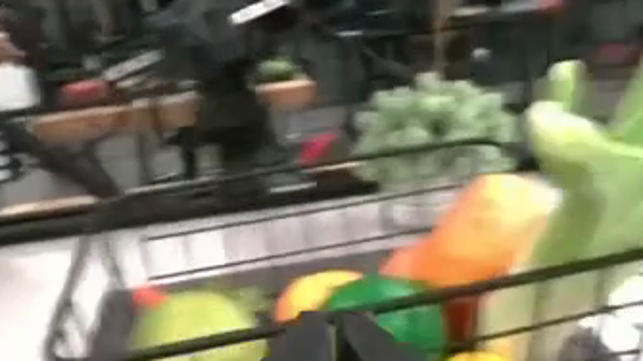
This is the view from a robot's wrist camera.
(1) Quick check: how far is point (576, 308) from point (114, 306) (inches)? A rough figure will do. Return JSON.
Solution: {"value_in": 16}
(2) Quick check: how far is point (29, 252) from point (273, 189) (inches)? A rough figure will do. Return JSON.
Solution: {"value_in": 11}
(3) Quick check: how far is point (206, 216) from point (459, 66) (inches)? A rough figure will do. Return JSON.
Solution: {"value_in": 166}
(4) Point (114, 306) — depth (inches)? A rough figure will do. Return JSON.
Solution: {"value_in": 21}
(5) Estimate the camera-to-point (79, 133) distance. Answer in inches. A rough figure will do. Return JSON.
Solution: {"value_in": 67}
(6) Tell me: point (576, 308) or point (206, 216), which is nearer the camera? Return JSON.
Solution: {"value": "point (576, 308)"}
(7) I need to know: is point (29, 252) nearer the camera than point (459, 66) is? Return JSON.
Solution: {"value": true}
